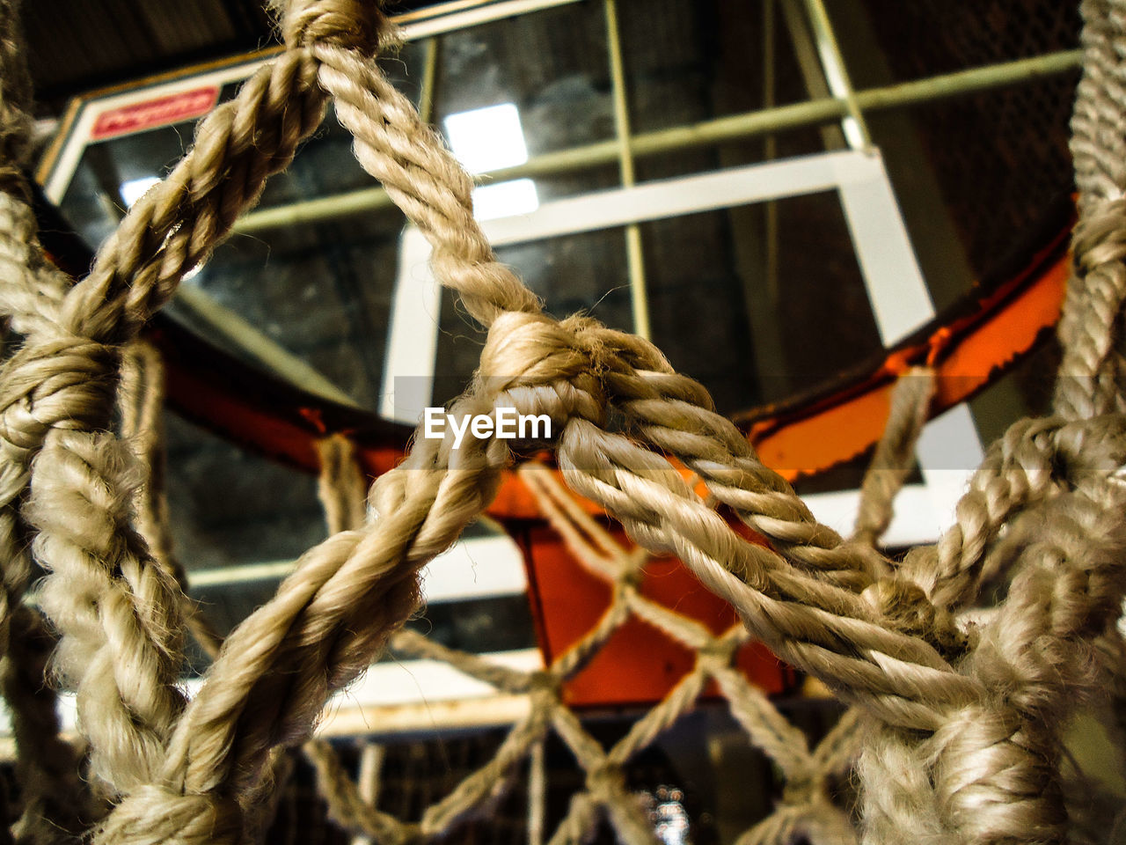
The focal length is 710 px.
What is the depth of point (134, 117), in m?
1.031
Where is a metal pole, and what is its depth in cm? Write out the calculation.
Pixel: (700, 131)
Edges: (234, 225), (1078, 56)
Apparent size = √((1078 − 234)² + (225 − 56)²) = 861 px
True size ≈ 130.0 cm
Depth = focal length × true size ÷ apparent size = 710 × 130.0 ÷ 861 = 107.2 cm
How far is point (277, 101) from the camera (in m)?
0.381
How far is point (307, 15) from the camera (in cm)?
38.4
